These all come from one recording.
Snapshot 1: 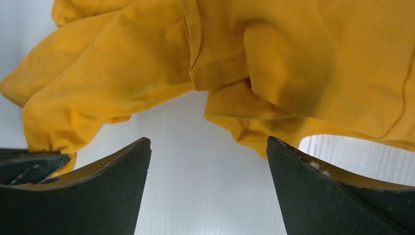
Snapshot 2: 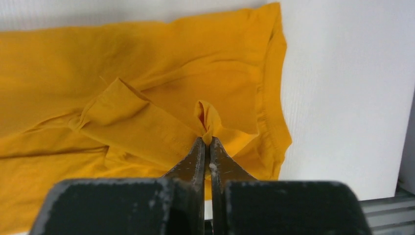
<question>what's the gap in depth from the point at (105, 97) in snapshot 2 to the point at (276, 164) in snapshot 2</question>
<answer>About 0.12 m.</answer>
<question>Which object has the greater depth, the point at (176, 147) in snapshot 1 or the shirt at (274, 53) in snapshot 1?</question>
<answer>the point at (176, 147) in snapshot 1</answer>
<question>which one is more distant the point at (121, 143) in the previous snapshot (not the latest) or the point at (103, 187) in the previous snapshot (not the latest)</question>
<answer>It would be the point at (121, 143) in the previous snapshot (not the latest).</answer>
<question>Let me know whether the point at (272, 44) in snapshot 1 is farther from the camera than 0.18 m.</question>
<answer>no</answer>
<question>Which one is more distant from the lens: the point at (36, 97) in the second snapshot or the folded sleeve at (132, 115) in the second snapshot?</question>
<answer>The point at (36, 97) in the second snapshot, by depth.</answer>
